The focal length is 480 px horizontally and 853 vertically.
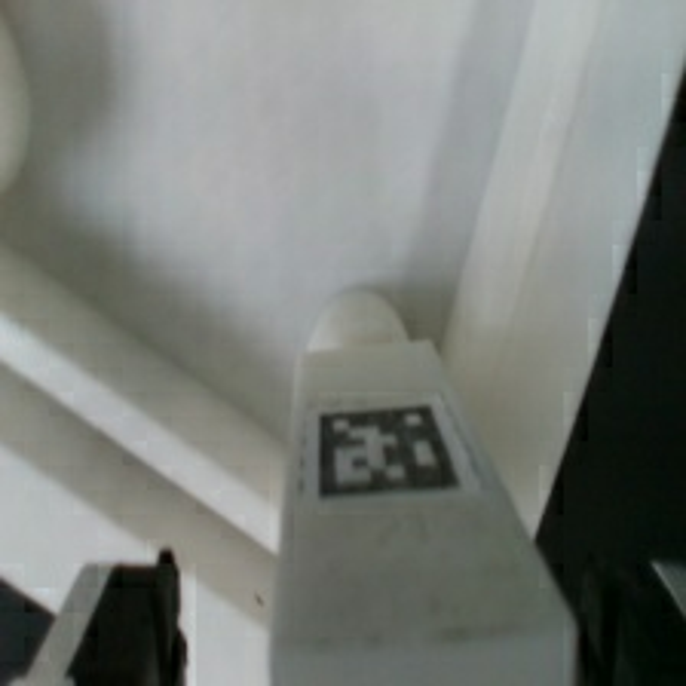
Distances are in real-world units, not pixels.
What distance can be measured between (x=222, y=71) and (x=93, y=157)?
3.7 centimetres

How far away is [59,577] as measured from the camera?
12.6cm

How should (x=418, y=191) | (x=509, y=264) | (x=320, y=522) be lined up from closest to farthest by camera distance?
(x=320, y=522) < (x=509, y=264) < (x=418, y=191)

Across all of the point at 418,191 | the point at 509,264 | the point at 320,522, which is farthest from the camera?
the point at 418,191

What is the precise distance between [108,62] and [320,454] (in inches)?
3.67

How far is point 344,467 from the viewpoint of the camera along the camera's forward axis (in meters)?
0.074

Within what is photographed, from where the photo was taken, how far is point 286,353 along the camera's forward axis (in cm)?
14.1

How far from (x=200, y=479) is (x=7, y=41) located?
80mm

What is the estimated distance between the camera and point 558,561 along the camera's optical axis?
6.13 inches

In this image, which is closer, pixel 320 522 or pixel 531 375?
pixel 320 522

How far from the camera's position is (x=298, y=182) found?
0.135m

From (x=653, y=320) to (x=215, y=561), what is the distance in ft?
0.437

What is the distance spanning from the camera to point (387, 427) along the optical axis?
8.3 cm

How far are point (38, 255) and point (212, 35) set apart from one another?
6.0 cm

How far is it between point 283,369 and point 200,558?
3.7 centimetres

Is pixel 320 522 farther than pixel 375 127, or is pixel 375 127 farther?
pixel 375 127

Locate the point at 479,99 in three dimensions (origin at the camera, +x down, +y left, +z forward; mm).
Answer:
(-37, -36, 133)

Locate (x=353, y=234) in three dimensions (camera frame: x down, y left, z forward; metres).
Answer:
(-0.017, -0.002, 0.137)

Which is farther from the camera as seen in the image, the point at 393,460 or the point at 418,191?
the point at 418,191

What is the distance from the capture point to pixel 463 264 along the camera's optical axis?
14.0 centimetres

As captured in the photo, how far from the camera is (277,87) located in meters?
0.131

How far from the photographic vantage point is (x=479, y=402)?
119 millimetres

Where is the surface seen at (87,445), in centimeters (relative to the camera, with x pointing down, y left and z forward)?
(1.6, 7.0, 13.1)
